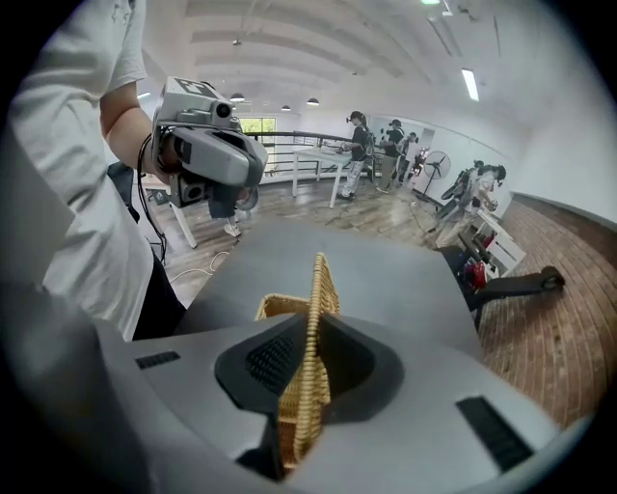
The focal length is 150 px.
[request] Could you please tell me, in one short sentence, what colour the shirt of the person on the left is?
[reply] The shirt is white.
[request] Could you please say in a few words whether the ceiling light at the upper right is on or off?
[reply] Switched on
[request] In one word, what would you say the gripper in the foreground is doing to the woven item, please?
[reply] Grasping
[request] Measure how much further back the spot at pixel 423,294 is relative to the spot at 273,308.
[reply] Roughly 12.6 centimeters farther from the camera.
